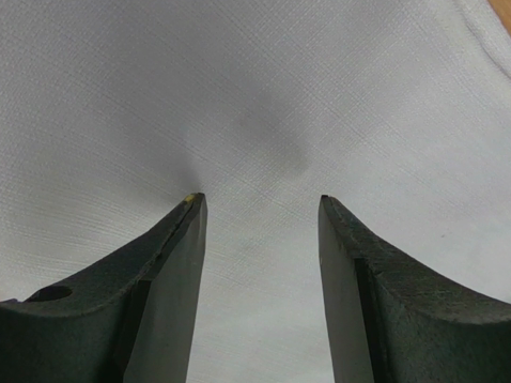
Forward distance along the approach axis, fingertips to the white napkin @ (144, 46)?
1.7 cm ahead.
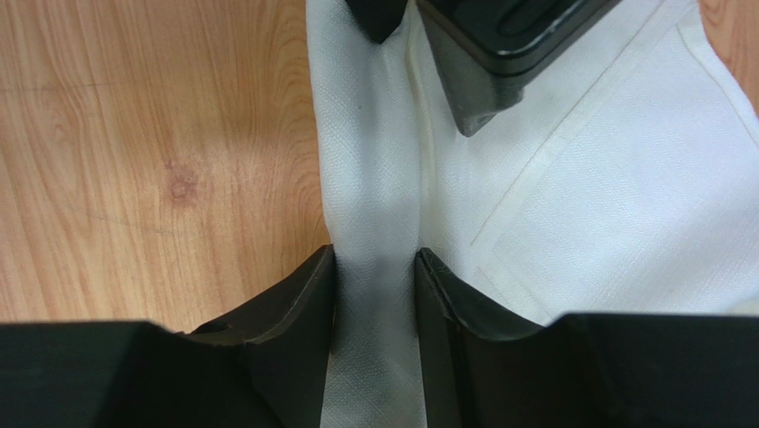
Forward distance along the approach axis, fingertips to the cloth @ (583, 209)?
3.0 cm ahead.
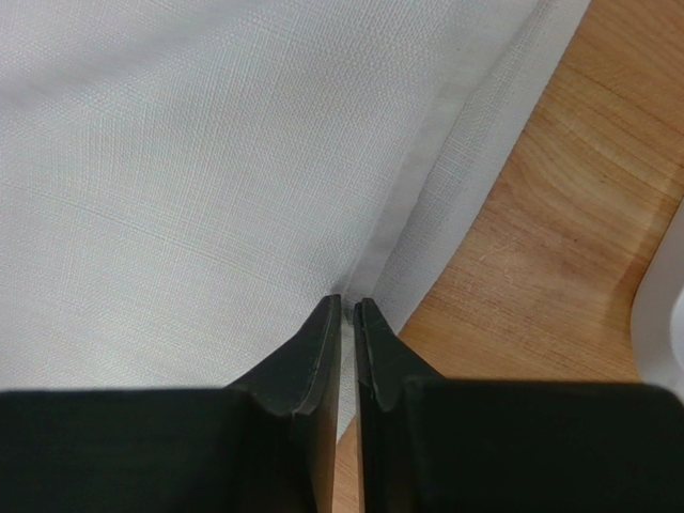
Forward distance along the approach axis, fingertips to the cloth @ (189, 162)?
3.2 cm ahead.
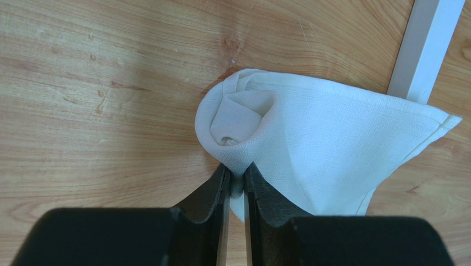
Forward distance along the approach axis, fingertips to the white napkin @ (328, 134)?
4.4 cm ahead.
